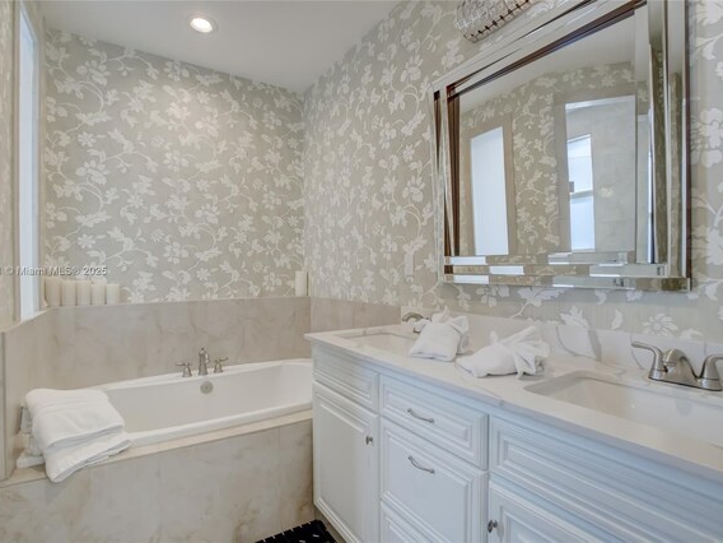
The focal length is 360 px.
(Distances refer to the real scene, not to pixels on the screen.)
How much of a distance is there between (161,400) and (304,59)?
2436mm

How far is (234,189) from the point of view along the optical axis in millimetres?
2669

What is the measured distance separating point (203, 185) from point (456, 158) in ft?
5.92

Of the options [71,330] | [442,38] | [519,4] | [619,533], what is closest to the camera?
[619,533]

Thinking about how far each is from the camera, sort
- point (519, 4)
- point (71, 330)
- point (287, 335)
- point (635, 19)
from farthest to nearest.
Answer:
point (287, 335), point (71, 330), point (519, 4), point (635, 19)

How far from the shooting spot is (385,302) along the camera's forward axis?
2067mm

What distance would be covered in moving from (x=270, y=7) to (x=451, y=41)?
3.33ft

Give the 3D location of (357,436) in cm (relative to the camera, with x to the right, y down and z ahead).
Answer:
(-2, 65, 144)

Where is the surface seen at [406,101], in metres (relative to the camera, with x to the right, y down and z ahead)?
(0.23, -0.89, 1.90)

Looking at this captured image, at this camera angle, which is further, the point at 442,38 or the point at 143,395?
the point at 143,395

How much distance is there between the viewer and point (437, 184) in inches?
66.7

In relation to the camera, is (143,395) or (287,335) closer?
(143,395)

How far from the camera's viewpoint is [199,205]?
99.6 inches

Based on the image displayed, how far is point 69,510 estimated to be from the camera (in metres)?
1.35

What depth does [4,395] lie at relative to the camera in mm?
1283

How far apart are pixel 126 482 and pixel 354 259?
5.18 ft

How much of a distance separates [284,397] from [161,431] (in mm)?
1139

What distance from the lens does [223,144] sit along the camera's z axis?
8.61 feet

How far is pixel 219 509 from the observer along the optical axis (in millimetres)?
1612

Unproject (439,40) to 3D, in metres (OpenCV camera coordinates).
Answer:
(0.36, -1.08, 1.71)

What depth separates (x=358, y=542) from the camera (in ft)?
4.69

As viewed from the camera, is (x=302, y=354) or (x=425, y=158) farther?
(x=302, y=354)

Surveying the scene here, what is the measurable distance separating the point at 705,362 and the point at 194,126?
286cm
